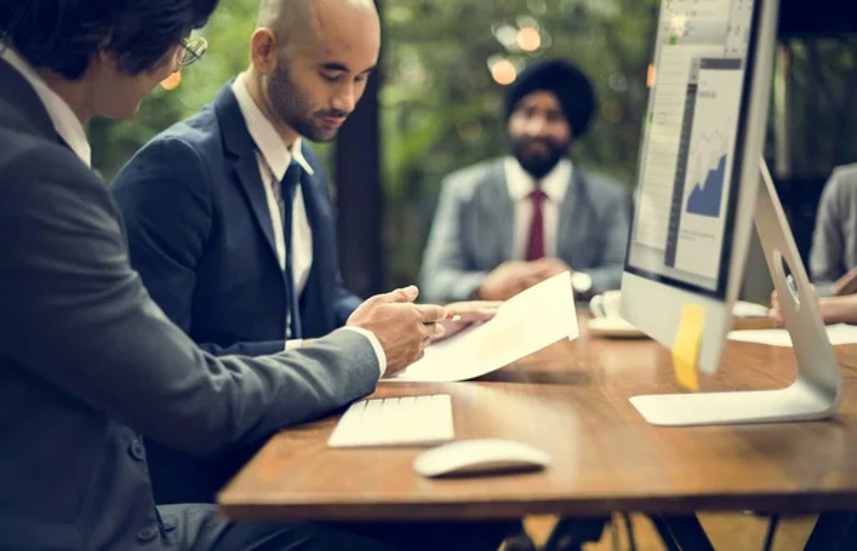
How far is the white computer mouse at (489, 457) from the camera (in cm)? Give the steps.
Edge pixels: (413, 466), (549, 456)
Real span ≈ 14.1 cm
Apparent span = sqrt((549 - 413)^2 + (466 - 456)^2) = 136 px
Focal length ≈ 980 px
Depth = focal length * real span / apparent span = 980 * 14.1 / 136 = 101.6 cm
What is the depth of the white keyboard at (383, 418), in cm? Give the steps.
Edge pixels: (332, 430), (454, 422)
Real span ≈ 15.2 cm
Apparent span = sqrt((454 - 332)^2 + (430 - 422)^2) = 122 px
Depth = focal length * real span / apparent span = 980 * 15.2 / 122 = 122.1 cm
